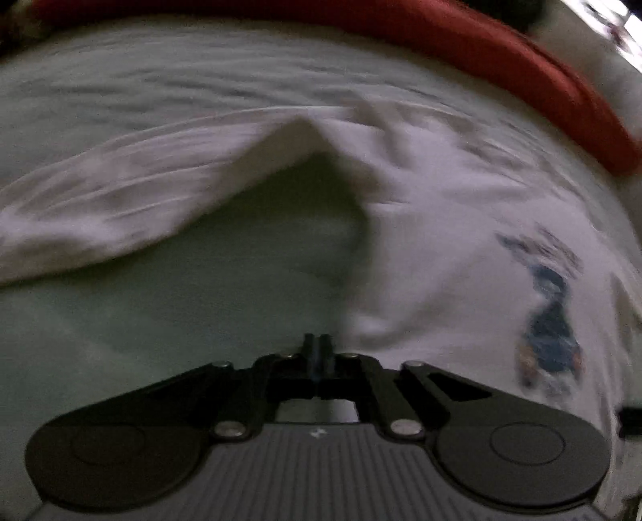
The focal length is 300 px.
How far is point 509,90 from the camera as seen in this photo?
44.0cm

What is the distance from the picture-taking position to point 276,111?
243 mm

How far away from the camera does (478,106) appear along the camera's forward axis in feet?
1.191

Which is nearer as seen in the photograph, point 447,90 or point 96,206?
point 96,206

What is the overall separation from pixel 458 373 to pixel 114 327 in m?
0.220

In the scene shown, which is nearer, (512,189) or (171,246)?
(171,246)

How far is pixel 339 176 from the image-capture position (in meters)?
0.225

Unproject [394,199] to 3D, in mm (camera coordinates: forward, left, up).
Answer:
(224, -57, 55)

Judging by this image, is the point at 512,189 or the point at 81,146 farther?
the point at 512,189

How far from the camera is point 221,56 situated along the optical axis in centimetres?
28.3

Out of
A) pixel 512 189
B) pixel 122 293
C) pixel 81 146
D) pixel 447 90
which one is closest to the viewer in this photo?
pixel 122 293

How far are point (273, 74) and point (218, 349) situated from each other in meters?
0.290

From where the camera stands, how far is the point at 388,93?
31.0 cm

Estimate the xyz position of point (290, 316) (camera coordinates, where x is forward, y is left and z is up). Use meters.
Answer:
(0.172, 0.018, -0.027)

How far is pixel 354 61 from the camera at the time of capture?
333mm

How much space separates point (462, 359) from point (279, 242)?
5.80 inches

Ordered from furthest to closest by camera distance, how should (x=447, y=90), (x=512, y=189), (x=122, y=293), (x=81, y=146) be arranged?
(x=447, y=90) → (x=512, y=189) → (x=81, y=146) → (x=122, y=293)

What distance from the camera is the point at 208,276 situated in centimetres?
17.0

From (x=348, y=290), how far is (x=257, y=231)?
0.228 ft

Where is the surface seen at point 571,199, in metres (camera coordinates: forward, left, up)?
(0.325, -0.378, 0.106)

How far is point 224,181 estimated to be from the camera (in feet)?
0.645

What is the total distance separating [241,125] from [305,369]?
21.3 centimetres

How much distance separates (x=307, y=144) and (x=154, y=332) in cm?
17.1
